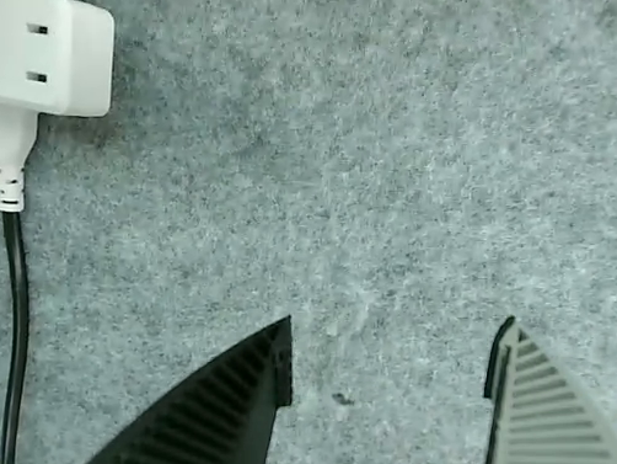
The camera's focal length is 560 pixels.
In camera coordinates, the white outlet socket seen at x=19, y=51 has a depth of 6 inches.
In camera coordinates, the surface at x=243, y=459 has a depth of 4 inches.
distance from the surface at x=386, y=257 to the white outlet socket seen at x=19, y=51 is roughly 5 inches
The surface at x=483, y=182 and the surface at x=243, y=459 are 4 inches apart.
